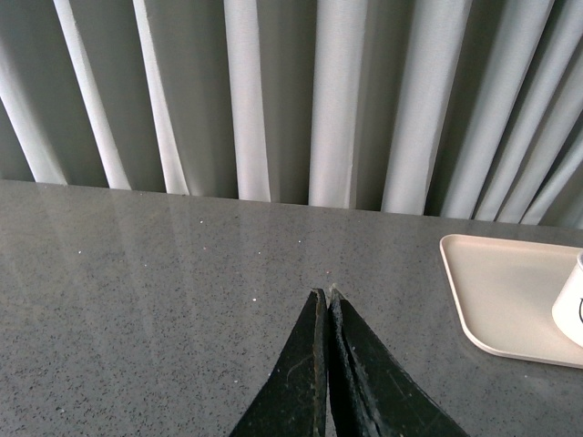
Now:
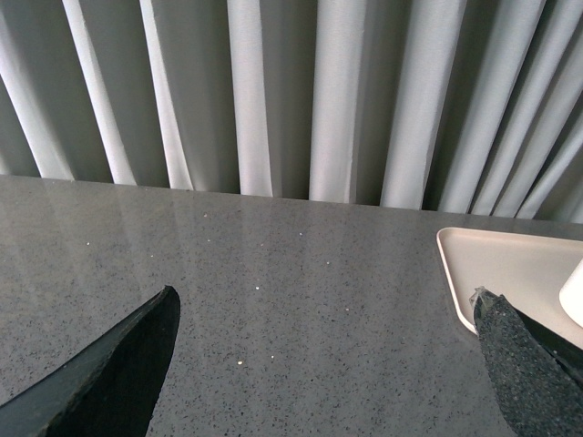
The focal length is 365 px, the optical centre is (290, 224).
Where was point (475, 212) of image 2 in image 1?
[478, 218]
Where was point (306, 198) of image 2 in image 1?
[305, 203]
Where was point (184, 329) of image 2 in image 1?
[177, 344]
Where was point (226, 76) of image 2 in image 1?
[222, 78]
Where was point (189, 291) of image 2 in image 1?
[184, 303]
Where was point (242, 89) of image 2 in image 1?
[239, 92]
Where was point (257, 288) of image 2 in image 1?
[254, 299]
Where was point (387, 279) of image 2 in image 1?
[389, 289]
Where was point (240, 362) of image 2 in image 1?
[235, 381]
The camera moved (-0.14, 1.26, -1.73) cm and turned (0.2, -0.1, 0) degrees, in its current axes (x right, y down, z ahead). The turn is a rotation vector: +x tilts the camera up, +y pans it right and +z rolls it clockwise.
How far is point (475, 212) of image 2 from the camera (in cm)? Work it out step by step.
Same point in image 1: (478, 218)
Lens distortion: small
Without the rotation = (478, 218) rotated by (-0.2, 0.1, 0) degrees = (479, 219)
Shift in y = 219 - 212 = 7 px, too small to triangulate
Depth by eye: about 64.7 cm
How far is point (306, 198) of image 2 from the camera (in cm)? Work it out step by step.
Same point in image 1: (305, 203)
Lens distortion: small
Without the rotation = (305, 203) rotated by (-0.2, 0.1, 0) degrees = (306, 204)
Shift in y = 204 - 198 = 6 px, too small to triangulate
Depth by eye: about 70.7 cm
